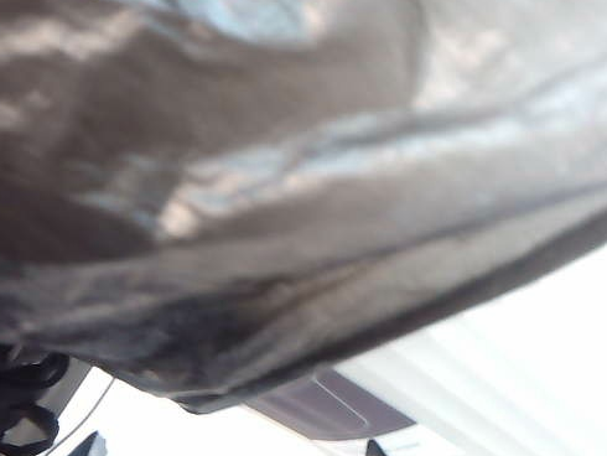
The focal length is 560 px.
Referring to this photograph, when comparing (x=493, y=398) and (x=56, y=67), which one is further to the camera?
(x=493, y=398)

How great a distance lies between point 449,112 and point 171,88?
3.1cm

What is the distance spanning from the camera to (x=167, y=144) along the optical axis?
67 millimetres

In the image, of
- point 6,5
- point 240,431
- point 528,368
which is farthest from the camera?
point 240,431

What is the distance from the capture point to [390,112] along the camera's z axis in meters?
0.064

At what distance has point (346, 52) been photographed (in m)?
0.062

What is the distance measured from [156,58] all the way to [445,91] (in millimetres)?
32

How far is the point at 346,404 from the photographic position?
0.154 m

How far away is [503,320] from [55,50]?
111mm

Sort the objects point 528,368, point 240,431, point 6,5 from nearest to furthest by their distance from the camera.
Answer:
1. point 6,5
2. point 528,368
3. point 240,431

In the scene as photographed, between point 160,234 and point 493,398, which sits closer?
point 160,234

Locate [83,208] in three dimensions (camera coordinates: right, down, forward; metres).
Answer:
(-0.028, -0.002, 0.071)

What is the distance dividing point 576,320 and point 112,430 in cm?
51.3

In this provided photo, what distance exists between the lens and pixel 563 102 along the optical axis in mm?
61

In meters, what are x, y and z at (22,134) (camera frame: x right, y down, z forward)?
(-0.033, -0.011, 0.066)

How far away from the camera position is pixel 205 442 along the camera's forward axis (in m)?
0.423

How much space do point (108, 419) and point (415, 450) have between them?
1.575 feet

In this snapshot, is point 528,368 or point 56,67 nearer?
point 56,67

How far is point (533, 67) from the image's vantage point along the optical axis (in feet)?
0.200

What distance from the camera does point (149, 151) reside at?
67 millimetres

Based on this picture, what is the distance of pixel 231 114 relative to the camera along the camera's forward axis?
6.5 cm

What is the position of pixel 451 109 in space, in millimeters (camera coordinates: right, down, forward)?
(16, -13, 63)
